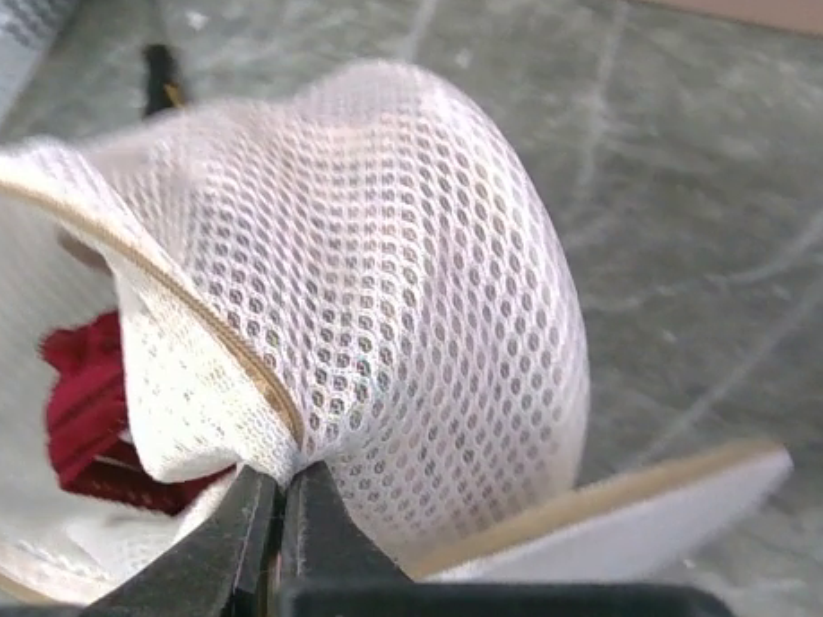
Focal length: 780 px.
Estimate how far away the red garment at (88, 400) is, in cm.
22.8
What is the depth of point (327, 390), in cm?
13.6
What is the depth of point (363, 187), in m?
0.155
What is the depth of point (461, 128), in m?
0.160
